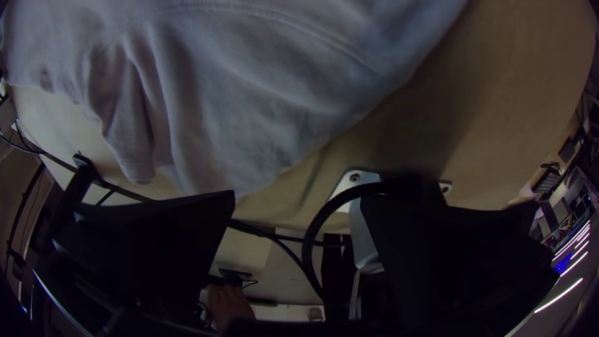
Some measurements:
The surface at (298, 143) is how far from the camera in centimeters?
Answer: 13.0 centimetres
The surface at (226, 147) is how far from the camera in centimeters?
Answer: 13.5 centimetres
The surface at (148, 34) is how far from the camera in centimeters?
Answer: 8.1 centimetres
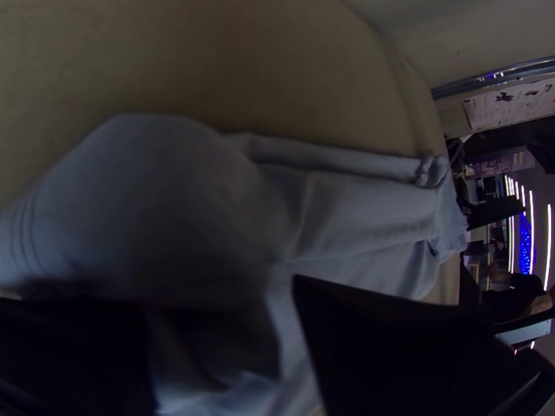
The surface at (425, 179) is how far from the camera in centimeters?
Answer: 33.1 centimetres
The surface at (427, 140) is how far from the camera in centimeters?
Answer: 47.4 centimetres
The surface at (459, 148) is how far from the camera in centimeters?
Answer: 237.7 centimetres
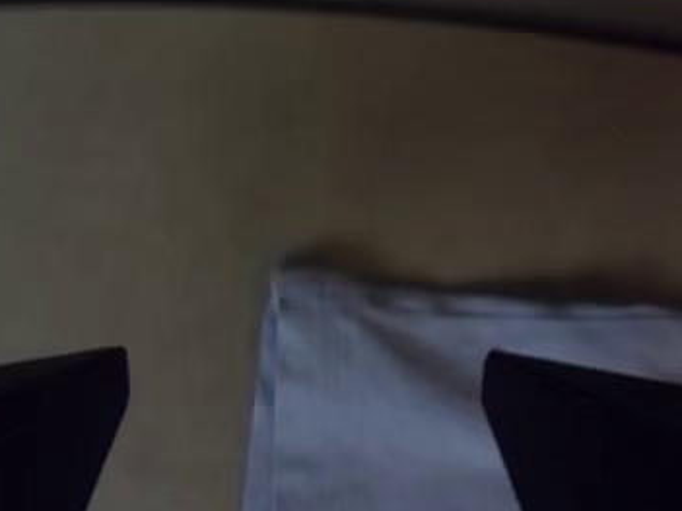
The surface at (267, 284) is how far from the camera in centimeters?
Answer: 18.8 centimetres
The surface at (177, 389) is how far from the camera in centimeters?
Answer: 17.8 centimetres
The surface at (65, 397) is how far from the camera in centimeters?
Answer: 8.2 centimetres
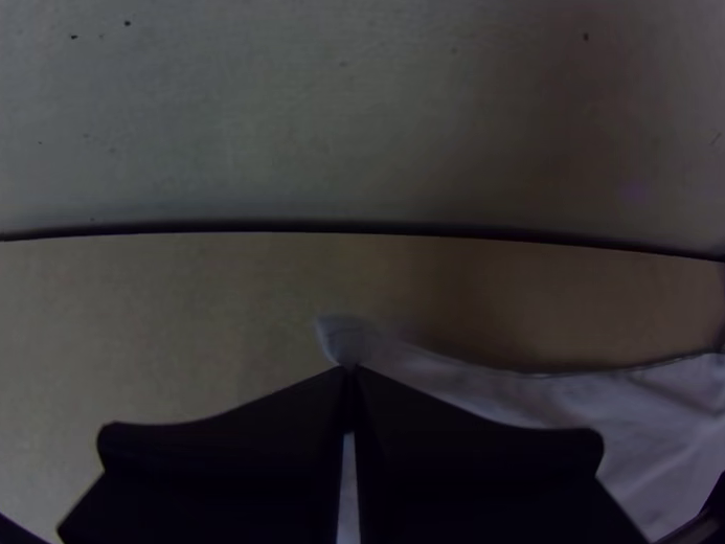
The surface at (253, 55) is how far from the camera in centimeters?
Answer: 12.5 centimetres
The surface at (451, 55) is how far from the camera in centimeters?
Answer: 12.8 centimetres
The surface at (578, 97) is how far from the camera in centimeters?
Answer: 14.0 centimetres
